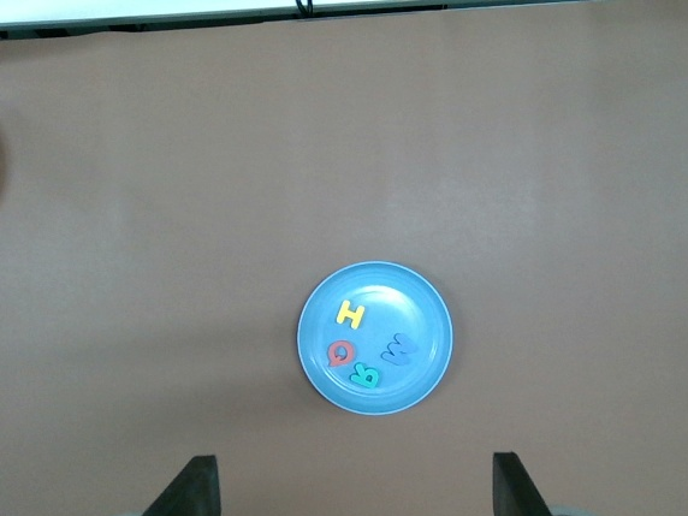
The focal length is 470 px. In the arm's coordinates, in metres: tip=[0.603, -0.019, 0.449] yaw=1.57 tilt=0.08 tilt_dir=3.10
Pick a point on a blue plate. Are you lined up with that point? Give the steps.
Blue plate: at (375, 324)
Spot straight below the gripper: (375, 322)
Offset right in the image ≈ 0.000 m
Offset up in the image ≈ -0.002 m
Image right, in the arm's axes = (cos(yaw), sin(yaw)) = (cos(1.57), sin(1.57)) = (0.001, 1.000)
Image up, in the arm's axes = (-sin(yaw), cos(yaw)) = (-1.000, 0.001)
Move = offset right × image right + offset up × image up = 0.000 × (0.001, 1.000) + (-0.002) × (-1.000, 0.001) = (0.002, 0.000) m
Target = tip + move = (0.603, -0.019) + (0.002, 0.000) = (0.605, -0.019) m
Length of the move = √(0.002² + 0.000²) = 0.002 m
Lined up (within 0.02 m)? 0.002 < 0.02, so yes
